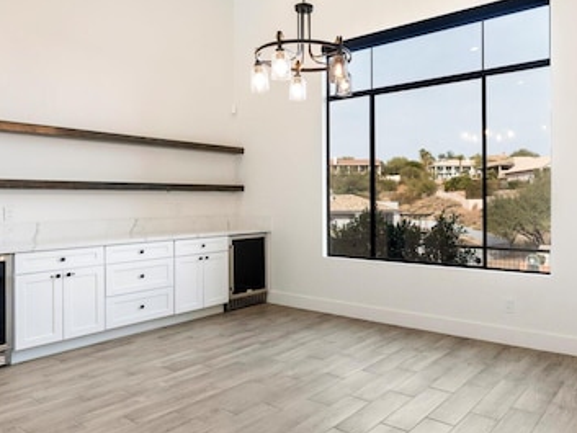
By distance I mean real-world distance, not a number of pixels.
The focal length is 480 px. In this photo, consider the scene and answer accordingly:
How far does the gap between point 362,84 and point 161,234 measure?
9.33 feet

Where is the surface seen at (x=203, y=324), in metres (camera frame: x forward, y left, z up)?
(5.23, 0.86, -1.14)

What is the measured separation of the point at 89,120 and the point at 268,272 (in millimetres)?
2638

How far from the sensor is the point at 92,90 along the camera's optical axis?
5.25 meters

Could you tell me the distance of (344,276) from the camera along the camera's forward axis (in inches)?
211

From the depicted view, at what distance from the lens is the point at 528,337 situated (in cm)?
392

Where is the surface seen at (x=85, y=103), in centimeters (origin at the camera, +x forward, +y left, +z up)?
(521, 203, 115)

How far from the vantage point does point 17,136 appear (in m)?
4.79

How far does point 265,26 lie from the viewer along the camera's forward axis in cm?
609

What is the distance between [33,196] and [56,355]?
4.98 feet

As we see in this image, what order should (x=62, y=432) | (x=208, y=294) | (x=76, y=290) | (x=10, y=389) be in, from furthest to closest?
1. (x=208, y=294)
2. (x=76, y=290)
3. (x=10, y=389)
4. (x=62, y=432)

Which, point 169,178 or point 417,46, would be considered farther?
point 169,178

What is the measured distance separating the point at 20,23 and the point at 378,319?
446 cm

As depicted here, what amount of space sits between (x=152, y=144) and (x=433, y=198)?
3.16 m

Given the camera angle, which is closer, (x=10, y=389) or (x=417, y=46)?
(x=10, y=389)

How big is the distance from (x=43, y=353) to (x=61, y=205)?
4.80 feet

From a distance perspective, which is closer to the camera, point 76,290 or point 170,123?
point 76,290

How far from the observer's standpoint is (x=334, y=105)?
5595 mm

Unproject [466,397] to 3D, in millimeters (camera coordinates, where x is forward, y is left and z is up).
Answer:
(3029, -1178, -1193)

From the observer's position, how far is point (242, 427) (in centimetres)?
283

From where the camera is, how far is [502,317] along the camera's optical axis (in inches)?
161

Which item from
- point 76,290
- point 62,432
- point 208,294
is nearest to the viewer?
point 62,432

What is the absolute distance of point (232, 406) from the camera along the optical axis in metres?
3.13
